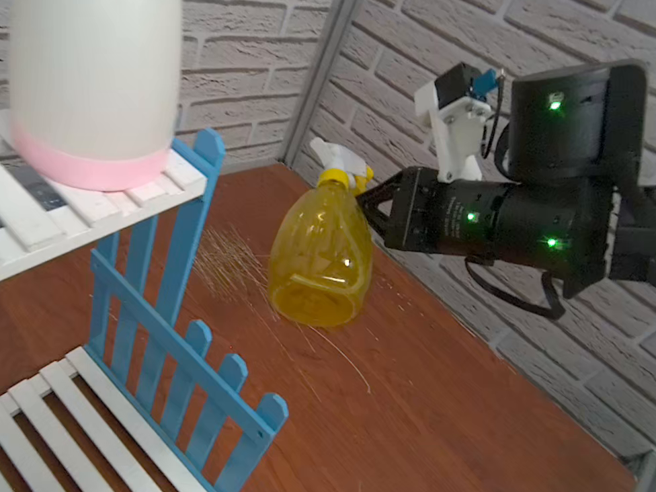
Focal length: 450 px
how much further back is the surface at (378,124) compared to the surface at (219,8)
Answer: 20.7 cm more distance.
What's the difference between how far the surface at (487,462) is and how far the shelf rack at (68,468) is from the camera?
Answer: Estimated 25.3 cm.
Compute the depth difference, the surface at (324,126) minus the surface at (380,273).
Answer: Roughly 13.2 cm.
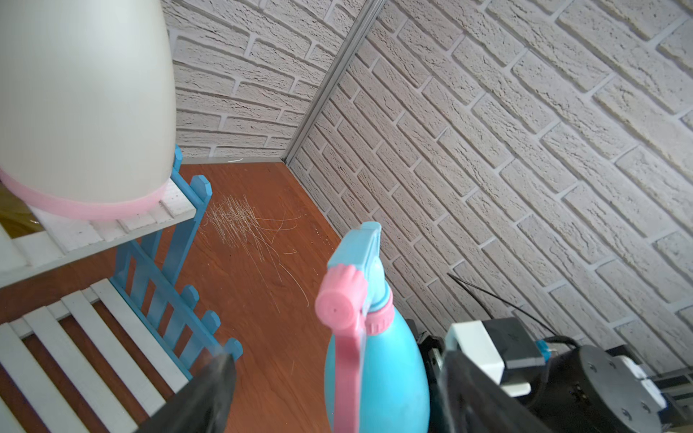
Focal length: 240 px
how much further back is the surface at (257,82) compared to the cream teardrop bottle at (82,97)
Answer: 48.2 cm more distance.
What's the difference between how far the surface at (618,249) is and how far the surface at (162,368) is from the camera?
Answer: Estimated 14.2 cm.
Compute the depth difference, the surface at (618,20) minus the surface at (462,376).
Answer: Roughly 34.1 cm.
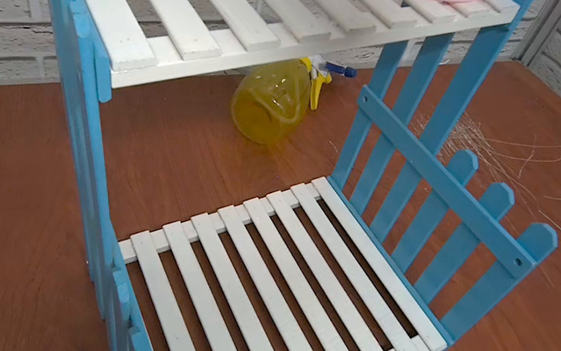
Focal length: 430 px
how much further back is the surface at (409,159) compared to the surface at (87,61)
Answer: 25.4 cm more distance.
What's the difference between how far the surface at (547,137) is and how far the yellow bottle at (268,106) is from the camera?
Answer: Estimated 19.6 cm.
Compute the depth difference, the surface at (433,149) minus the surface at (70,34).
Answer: Roughly 22.1 cm.
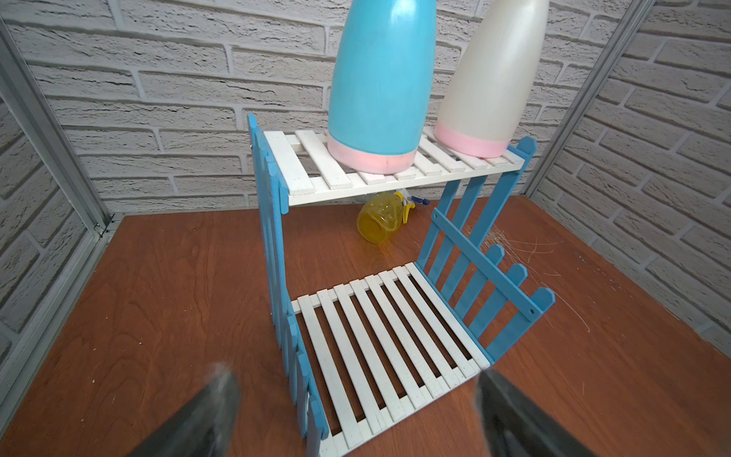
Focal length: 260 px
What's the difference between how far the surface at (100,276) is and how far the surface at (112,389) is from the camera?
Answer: Estimated 10.8 cm.
